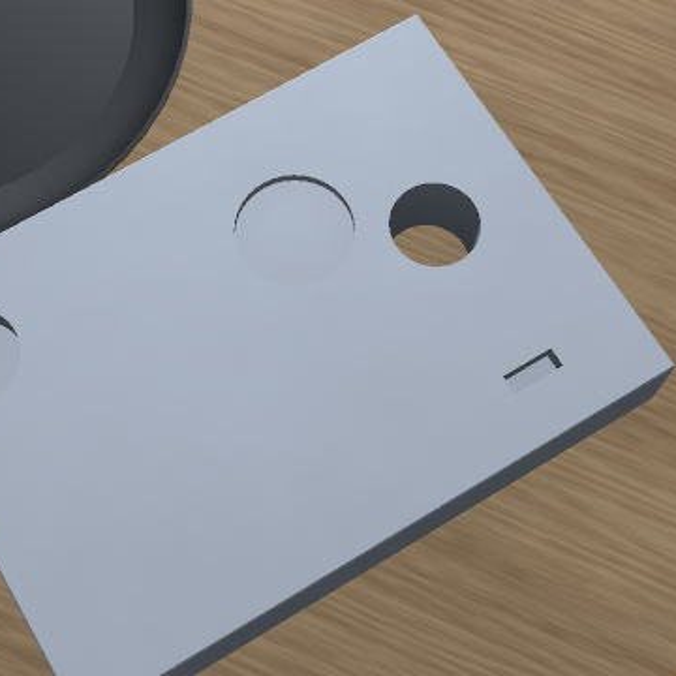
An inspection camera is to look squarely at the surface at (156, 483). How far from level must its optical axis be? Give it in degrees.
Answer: 90
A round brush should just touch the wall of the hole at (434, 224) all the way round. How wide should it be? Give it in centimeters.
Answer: 3
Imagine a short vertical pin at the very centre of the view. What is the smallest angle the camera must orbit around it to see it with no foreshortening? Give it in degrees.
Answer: 70
